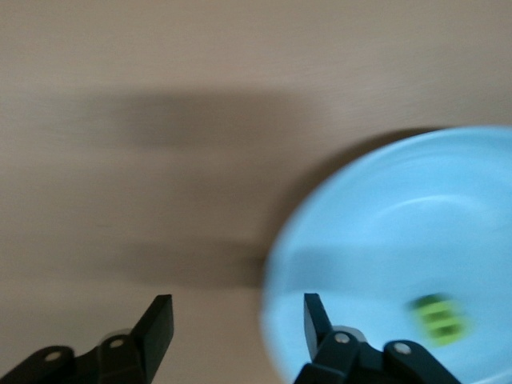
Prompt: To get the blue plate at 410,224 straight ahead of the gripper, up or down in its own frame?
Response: Up.

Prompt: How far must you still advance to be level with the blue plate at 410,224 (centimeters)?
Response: Around 1.8 centimeters.

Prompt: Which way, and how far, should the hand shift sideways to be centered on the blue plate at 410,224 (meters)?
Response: Right 0.099 meters.

